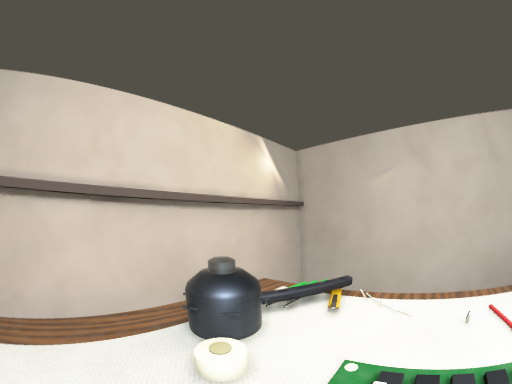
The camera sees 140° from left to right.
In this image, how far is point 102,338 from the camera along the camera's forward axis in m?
0.44

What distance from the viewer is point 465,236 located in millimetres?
949

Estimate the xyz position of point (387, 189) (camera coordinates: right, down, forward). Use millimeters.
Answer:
(1033, -20, 1426)

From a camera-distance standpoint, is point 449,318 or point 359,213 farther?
point 359,213

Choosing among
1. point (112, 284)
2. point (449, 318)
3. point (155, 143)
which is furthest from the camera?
point (155, 143)

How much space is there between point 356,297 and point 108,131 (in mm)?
1423

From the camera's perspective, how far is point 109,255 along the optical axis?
2.496 feet

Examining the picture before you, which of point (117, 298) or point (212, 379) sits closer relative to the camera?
point (212, 379)

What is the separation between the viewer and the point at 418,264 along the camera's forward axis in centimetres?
118.8

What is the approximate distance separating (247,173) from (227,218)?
371 mm

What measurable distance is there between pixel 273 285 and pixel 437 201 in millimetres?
1326

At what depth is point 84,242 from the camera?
681 millimetres

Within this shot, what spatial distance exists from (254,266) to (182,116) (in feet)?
3.65

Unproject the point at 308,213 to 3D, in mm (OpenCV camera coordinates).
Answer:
(489, 200, 1905)

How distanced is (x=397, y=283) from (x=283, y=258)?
0.99 m

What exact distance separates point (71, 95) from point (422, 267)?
95.51 inches

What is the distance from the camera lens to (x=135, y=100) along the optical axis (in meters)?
0.91

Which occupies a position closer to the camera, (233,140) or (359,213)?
(233,140)

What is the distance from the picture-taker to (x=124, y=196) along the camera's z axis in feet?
2.67

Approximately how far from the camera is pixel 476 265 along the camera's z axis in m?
0.84

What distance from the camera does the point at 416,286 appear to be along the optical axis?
1166 millimetres

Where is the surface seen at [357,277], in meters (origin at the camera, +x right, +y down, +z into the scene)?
(0.852, 0.718, 1.520)

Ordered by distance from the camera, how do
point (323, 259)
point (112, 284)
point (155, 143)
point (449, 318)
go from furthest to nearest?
point (323, 259) → point (155, 143) → point (112, 284) → point (449, 318)
